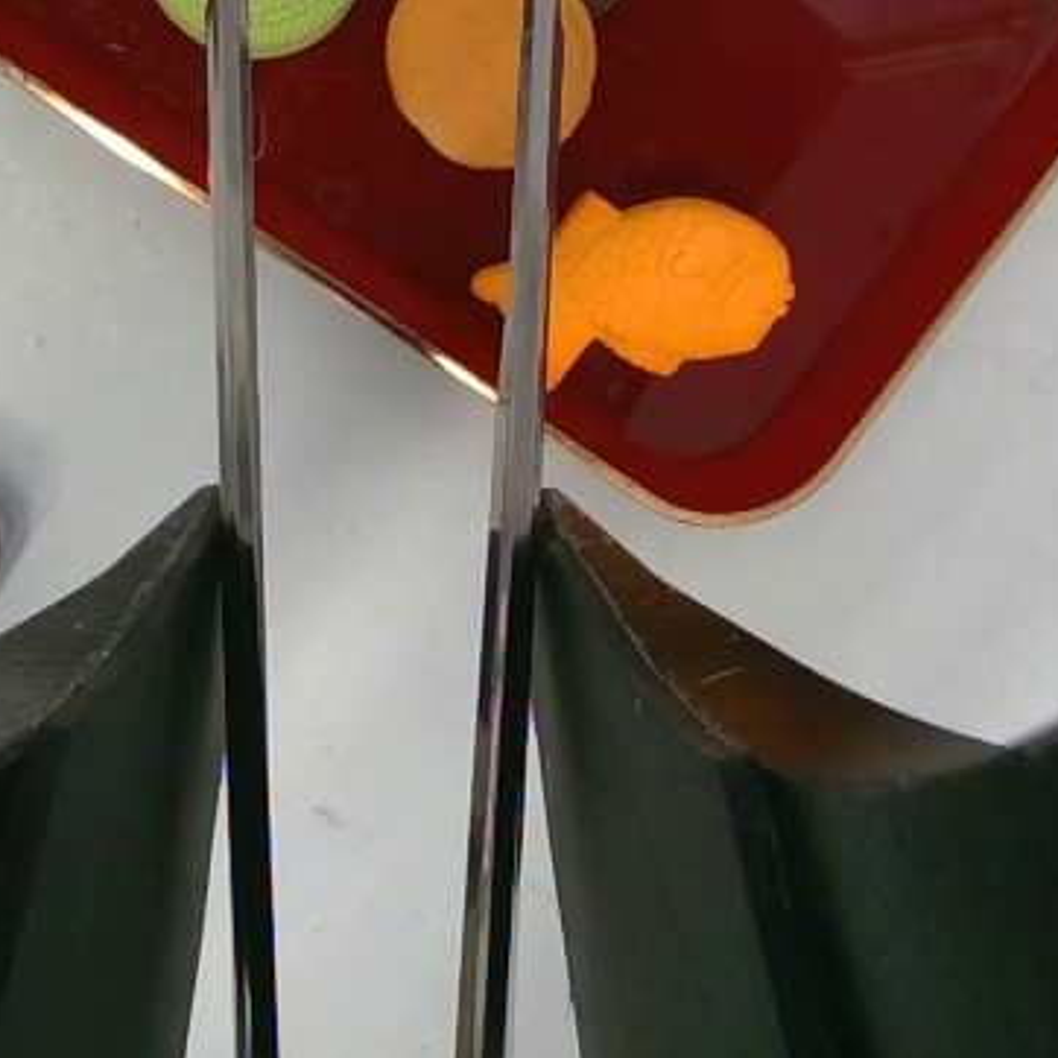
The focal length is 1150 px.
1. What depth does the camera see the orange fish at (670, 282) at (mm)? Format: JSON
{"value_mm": 225}
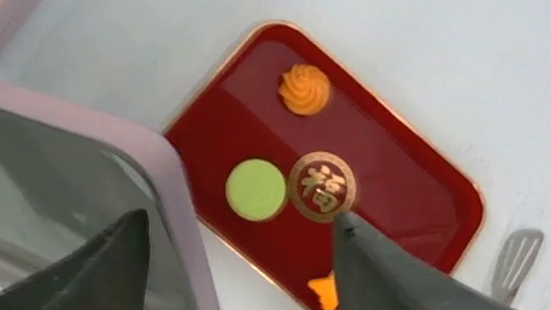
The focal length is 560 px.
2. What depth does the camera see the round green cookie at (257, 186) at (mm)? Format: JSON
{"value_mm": 414}
